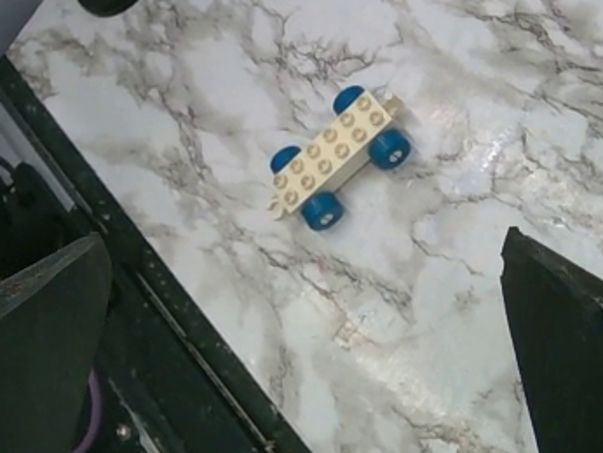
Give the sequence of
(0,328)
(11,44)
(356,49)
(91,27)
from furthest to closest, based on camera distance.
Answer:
(11,44) > (91,27) > (356,49) > (0,328)

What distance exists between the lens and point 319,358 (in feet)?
1.54

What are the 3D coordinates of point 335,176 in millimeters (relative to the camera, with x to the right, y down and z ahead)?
(23, -34, 465)

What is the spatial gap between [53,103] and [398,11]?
0.37 m

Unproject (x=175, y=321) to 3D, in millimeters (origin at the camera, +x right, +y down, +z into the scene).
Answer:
(-97, 72, 545)

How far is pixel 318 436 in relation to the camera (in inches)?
18.00

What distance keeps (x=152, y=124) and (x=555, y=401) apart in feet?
1.74

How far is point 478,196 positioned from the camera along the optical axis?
43.4 centimetres

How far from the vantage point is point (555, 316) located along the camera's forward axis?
111 mm

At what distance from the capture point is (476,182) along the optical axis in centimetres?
43.7

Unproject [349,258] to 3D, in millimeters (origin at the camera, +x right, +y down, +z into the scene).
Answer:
(33, 21, 472)

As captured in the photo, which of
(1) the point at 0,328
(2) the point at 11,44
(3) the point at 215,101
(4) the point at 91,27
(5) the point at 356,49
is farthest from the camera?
(2) the point at 11,44

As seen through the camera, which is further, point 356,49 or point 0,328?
point 356,49

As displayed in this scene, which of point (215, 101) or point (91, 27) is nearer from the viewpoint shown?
point (215, 101)

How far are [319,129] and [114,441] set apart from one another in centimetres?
28.2

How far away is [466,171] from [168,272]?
0.828 ft

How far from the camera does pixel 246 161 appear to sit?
0.54 m

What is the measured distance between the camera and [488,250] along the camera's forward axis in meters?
0.42

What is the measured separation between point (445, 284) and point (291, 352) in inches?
4.65

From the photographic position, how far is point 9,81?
0.73m

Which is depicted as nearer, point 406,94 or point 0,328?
point 0,328

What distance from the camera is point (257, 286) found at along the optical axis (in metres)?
0.51

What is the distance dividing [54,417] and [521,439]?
327 mm
